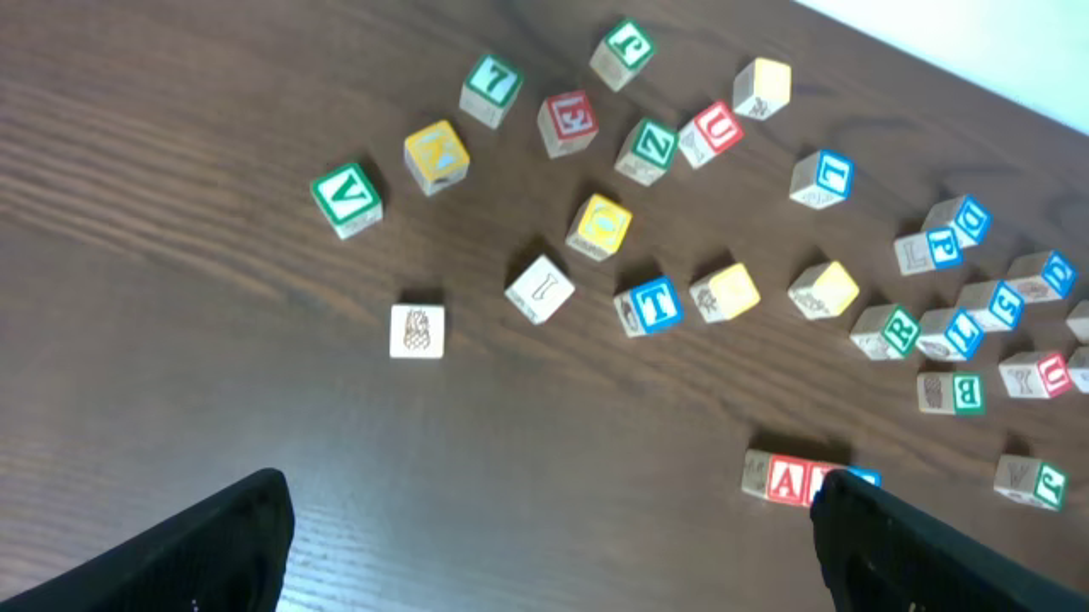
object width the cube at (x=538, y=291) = 3.5 cm.
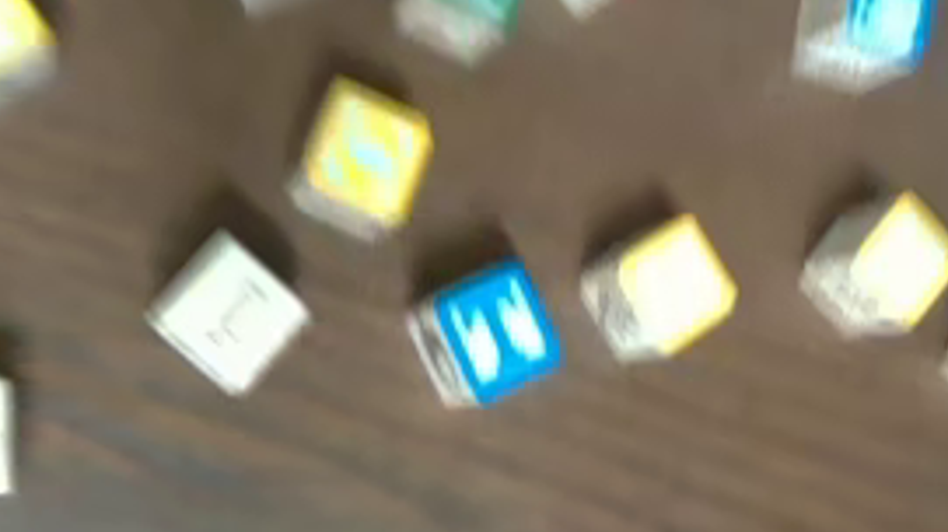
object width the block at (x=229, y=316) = 3.3 cm.
